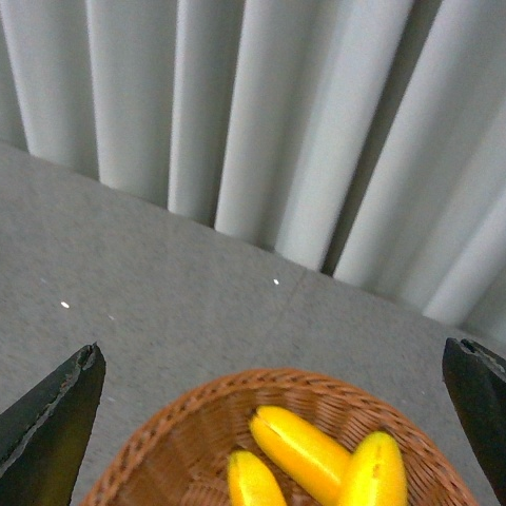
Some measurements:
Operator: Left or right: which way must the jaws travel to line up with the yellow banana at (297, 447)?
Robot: Right.
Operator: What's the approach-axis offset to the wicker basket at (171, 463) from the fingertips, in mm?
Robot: Around 110 millimeters.
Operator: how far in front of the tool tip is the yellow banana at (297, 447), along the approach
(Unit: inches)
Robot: Around 4.7 inches.
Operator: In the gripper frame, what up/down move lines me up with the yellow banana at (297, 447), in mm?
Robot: 202 millimeters down.
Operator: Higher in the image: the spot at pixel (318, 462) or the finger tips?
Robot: The finger tips.
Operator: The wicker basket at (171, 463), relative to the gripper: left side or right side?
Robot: Left.
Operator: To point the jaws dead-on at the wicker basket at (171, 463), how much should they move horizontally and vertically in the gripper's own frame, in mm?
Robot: 49 millimeters left / 209 millimeters down.
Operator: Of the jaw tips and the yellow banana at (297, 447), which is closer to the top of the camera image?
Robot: The jaw tips.
